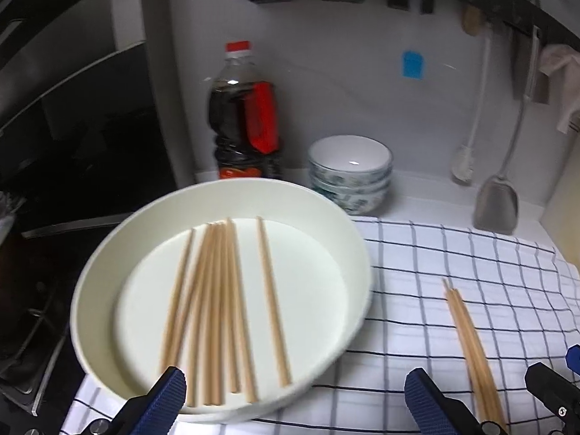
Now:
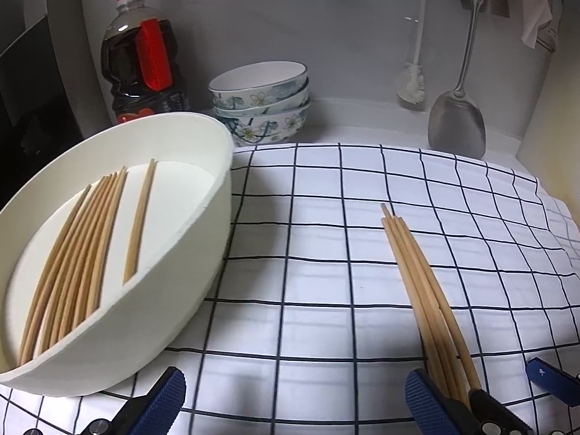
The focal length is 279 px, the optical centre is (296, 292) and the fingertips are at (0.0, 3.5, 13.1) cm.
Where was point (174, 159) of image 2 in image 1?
[281, 221]
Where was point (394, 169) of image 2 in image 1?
[452, 247]
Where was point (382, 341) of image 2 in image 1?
[446, 380]
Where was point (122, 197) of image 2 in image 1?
[239, 247]
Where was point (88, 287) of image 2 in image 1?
[231, 323]
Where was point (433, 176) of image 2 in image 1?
[478, 253]
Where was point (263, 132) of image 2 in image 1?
[355, 207]
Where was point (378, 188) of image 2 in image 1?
[441, 264]
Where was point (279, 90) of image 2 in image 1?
[372, 175]
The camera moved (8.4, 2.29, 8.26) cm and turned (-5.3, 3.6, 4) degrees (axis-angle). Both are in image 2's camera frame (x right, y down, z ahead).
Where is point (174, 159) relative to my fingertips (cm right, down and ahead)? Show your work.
In image 1: (281, 221)
Lens distortion: too large to triangulate
Depth ≈ 25.5 cm
Right of the camera ≈ -13.0 cm
Down from the camera ≈ -14.3 cm
From the fingertips = (right, down, depth) - fingertips = (-13.0, -14.3, 25.5) - (0.0, 3.5, 13.1) = (-13.0, -17.8, 12.4) cm
Between the fingers? no
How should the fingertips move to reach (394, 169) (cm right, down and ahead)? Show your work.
In image 1: (452, 247)
Lens distortion: too large to triangulate
Depth ≈ 26.3 cm
Right of the camera ≈ 10.5 cm
Down from the camera ≈ -13.1 cm
From the fingertips = (right, down, depth) - fingertips = (10.5, -13.1, 26.3) - (0.0, 3.5, 13.1) = (10.5, -16.6, 13.2) cm
Between the fingers? no
